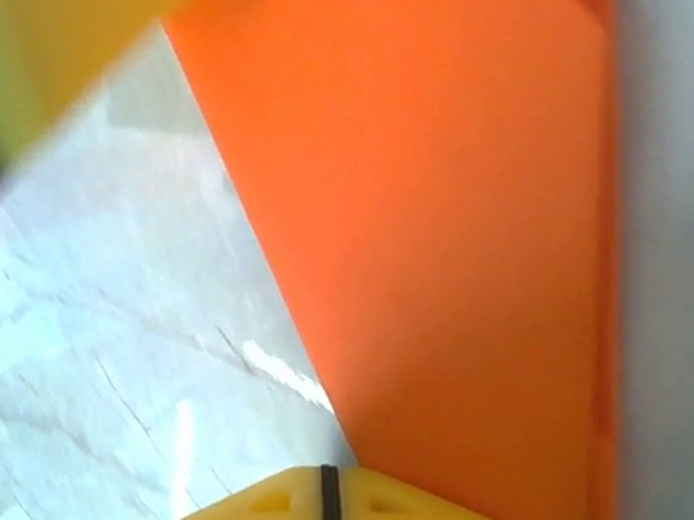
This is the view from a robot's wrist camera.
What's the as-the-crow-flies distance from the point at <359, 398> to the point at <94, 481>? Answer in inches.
3.8 in

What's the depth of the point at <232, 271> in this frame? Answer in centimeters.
9.6 cm

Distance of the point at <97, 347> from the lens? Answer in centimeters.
13.0 cm

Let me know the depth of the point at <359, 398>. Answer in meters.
0.084 m

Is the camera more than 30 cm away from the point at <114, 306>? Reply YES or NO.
NO

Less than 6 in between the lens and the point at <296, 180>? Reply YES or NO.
YES

